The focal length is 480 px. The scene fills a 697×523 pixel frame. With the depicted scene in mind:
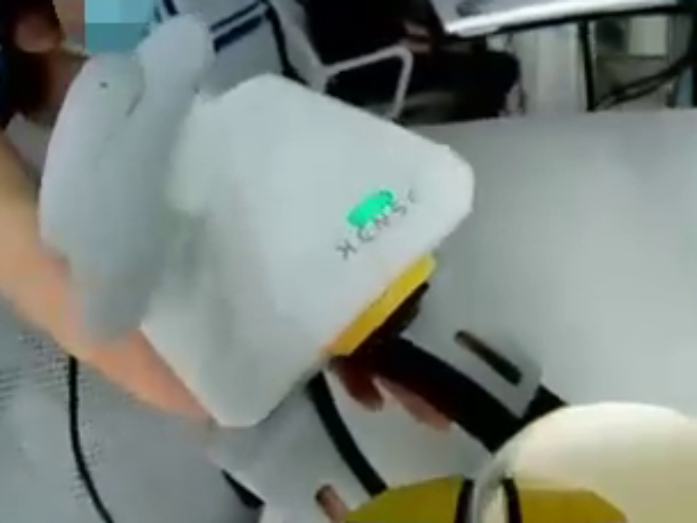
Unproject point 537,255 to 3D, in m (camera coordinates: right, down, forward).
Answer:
(0.127, -0.004, 0.310)

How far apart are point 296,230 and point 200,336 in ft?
0.101

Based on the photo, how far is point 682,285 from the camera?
0.245m

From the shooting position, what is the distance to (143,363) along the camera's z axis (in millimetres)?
129

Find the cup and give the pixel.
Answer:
(645, 498)

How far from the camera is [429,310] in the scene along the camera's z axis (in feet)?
0.480

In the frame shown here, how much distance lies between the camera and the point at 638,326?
0.237m

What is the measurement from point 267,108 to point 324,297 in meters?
0.036

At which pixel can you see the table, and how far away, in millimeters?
(679, 255), 264 millimeters

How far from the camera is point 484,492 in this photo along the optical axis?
10.4 cm

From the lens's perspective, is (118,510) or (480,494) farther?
(118,510)

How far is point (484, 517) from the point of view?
0.102 m

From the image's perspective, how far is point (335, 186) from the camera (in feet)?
0.263

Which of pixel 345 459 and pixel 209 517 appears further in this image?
pixel 209 517

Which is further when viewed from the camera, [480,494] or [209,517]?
[209,517]

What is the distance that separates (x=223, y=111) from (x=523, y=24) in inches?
12.79

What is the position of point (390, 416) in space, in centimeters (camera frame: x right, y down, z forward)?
(2.0, 8.2, 24.8)

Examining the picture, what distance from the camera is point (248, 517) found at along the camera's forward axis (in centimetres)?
23.2
